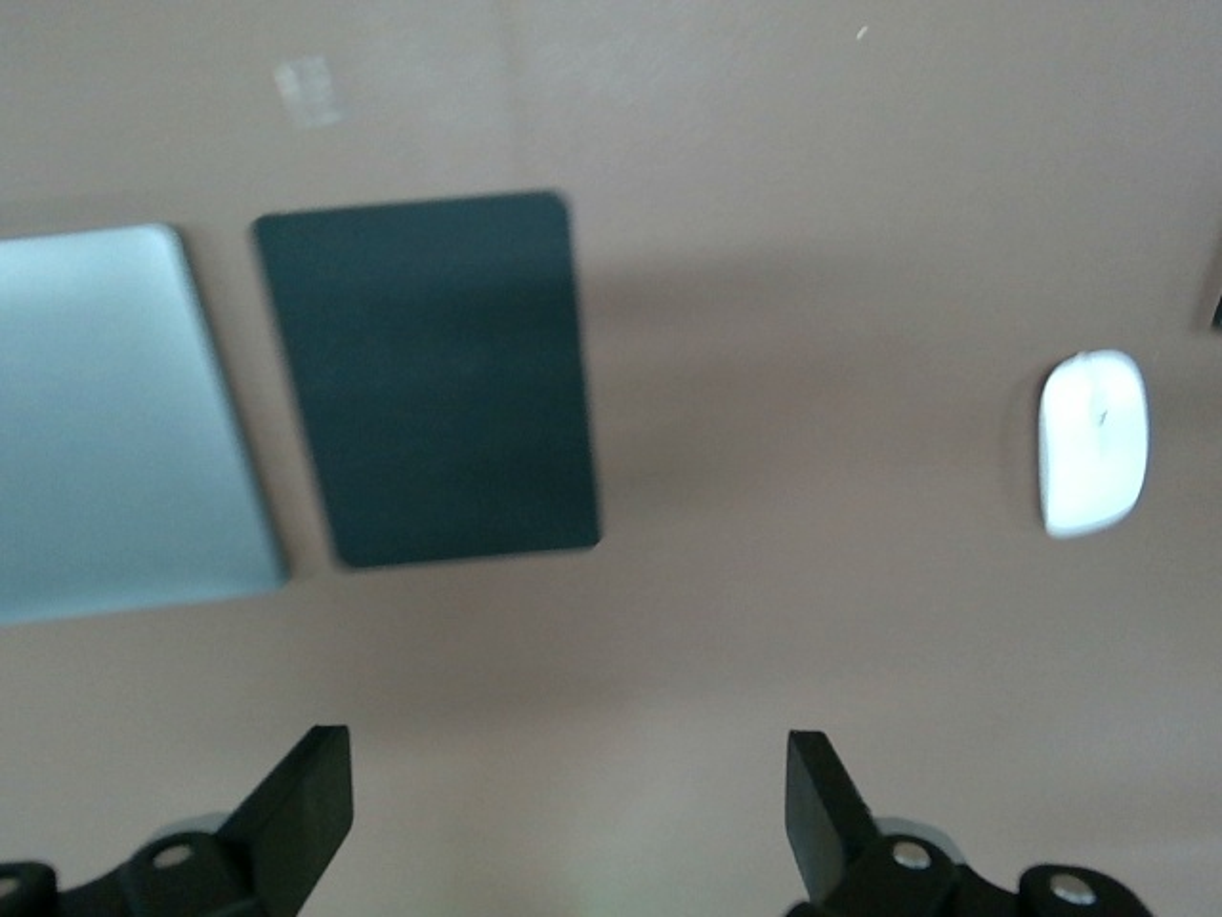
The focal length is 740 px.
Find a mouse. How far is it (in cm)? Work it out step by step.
Location: (1093, 440)
Endpoints: (1037, 444), (1148, 444)
Span in pixels = 1148 - 1037 = 111 px
Physical span ≈ 6.8 cm
Depth = focal length · physical span / span in pixels = 740 · 6.8 / 111 = 45.3 cm
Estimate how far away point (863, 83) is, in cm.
36.5
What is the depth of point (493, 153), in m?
0.367
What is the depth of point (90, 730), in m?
0.488
